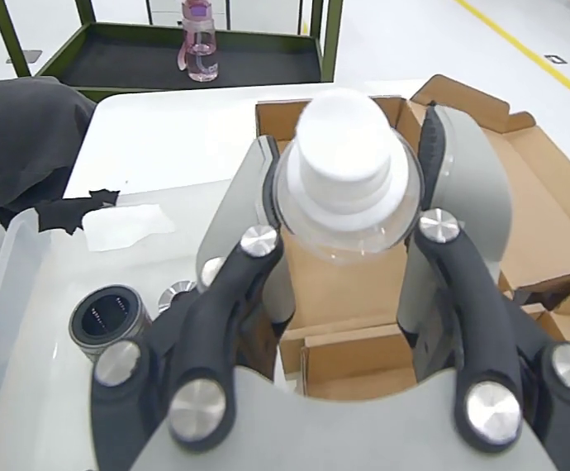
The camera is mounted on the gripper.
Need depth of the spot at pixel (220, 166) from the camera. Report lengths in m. Around 0.554 metres
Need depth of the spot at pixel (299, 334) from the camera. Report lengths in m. Around 0.339 metres
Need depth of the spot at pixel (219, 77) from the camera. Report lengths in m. Around 1.013 metres
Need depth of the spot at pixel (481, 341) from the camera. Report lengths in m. Around 0.069 metres
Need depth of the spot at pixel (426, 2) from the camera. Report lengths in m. Around 2.503 metres
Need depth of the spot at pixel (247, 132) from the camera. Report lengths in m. Around 0.594 metres
